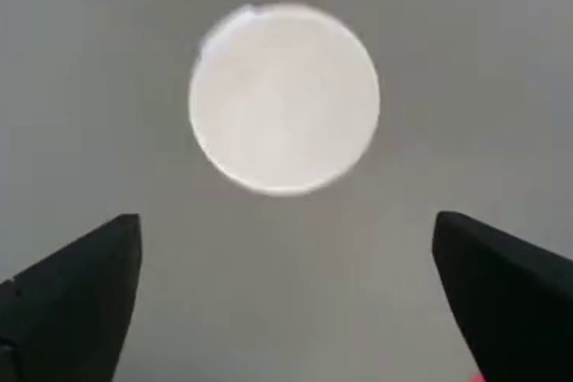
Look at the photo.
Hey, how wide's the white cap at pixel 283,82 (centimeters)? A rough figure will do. About 4 cm
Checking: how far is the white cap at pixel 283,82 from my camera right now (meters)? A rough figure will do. About 0.11 m
